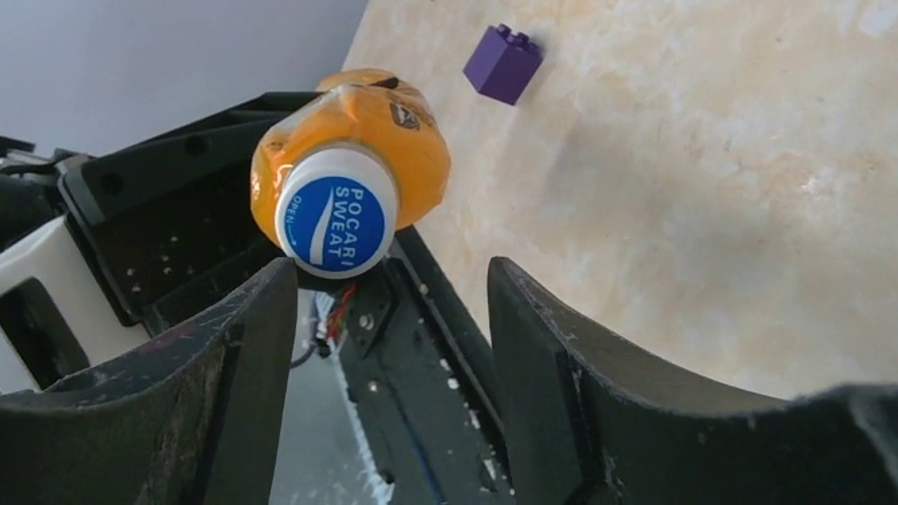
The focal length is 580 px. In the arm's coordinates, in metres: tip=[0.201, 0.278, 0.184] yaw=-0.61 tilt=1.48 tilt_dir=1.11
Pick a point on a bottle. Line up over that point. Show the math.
Bottle: pixel (351, 157)
Spot straight below the gripper: (393, 267)
Gap right in the image ≈ 0.008 m (measured in the arm's xy plane; from this camera angle, the point appears left of the landing spot)
Gap up in the image ≈ 0.024 m
Image right, in the arm's axes = (cos(yaw), sin(yaw)) = (cos(-0.61), sin(-0.61)) = (0.820, -0.573)
Image up, in the arm's axes = (-sin(yaw), cos(yaw)) = (0.573, 0.820)
Move = gap right × image right + gap up × image up = 0.008 × (0.820, -0.573) + 0.024 × (0.573, 0.820) = (0.020, 0.015) m
New position = tip + move = (0.201, 0.278) + (0.020, 0.015) = (0.221, 0.293) m
Distance to move = √(0.020² + 0.015²) = 0.025 m
Lined up already (within 0.02 m)? 0.025 ≥ 0.02, so no
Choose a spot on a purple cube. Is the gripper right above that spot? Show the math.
Purple cube: pixel (505, 62)
Spot straight below the gripper: (393, 267)
Gap right in the image ≈ -0.091 m (measured in the arm's xy plane; from this camera angle, the point appears right of the landing spot)
Gap up in the image ≈ 0.205 m
Image right, in the arm's axes = (cos(yaw), sin(yaw)) = (cos(-0.61), sin(-0.61)) = (0.820, -0.573)
Image up, in the arm's axes = (-sin(yaw), cos(yaw)) = (0.573, 0.820)
Move = gap right × image right + gap up × image up = -0.091 × (0.820, -0.573) + 0.205 × (0.573, 0.820) = (0.043, 0.220) m
New position = tip + move = (0.201, 0.278) + (0.043, 0.220) = (0.244, 0.498) m
Distance to move = √(0.043² + 0.220²) = 0.224 m
Lined up (within 0.02 m)? 0.224 ≥ 0.02, so no
